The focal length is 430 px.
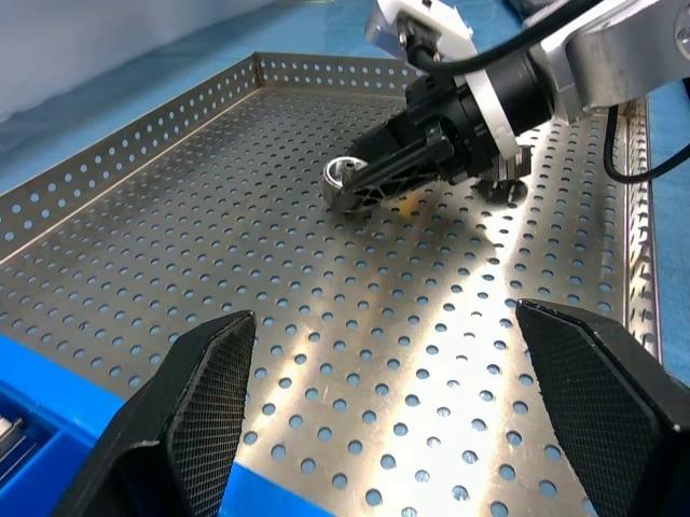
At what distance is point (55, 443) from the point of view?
15.6 centimetres

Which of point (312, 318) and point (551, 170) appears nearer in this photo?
point (312, 318)

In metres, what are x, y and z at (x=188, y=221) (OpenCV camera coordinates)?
(-0.117, -0.034, 0.321)

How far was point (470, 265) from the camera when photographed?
0.851ft

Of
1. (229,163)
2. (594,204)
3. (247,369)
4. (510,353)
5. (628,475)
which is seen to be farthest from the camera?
(229,163)

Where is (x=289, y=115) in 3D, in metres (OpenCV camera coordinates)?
(-0.055, -0.158, 0.442)

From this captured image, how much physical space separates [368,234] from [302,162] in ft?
0.39

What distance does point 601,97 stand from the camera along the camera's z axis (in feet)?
0.70

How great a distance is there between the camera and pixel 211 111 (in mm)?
450

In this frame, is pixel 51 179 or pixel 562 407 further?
pixel 51 179

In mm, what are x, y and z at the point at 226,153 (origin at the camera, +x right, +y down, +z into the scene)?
(-108, -105, 393)

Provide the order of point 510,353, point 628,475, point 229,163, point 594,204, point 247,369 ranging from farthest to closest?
point 229,163, point 594,204, point 510,353, point 247,369, point 628,475

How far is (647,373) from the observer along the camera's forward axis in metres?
0.07

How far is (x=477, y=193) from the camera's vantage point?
12.18 inches

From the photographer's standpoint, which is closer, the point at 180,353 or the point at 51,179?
the point at 180,353

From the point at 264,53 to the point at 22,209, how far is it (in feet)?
1.04

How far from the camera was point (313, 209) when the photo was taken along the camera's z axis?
320 mm

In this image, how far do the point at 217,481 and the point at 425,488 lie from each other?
0.409 feet

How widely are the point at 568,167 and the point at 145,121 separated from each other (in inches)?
14.30

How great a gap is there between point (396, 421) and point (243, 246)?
162 mm

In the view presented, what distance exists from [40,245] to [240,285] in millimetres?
172

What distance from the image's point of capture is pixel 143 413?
6.5cm

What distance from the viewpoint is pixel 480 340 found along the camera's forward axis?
8.67 inches
